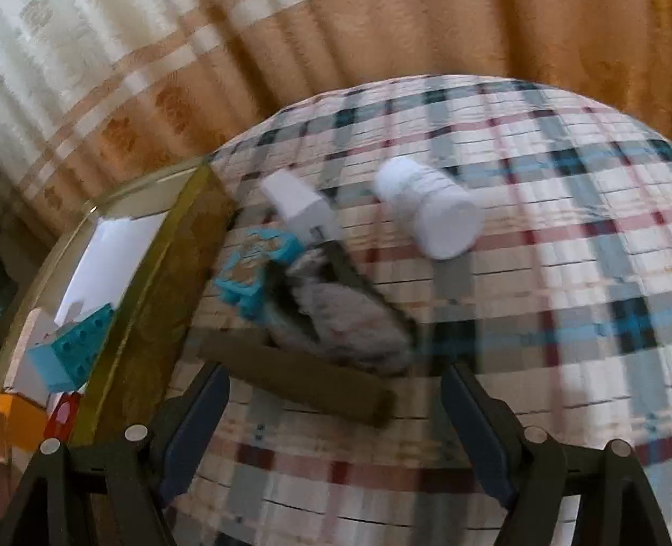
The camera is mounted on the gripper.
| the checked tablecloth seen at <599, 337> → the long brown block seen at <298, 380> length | 5 inches |
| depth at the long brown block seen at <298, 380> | 5 inches |
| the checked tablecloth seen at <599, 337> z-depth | 4 inches |
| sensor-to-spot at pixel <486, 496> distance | 3 inches |
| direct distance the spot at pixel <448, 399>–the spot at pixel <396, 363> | 1 inch |
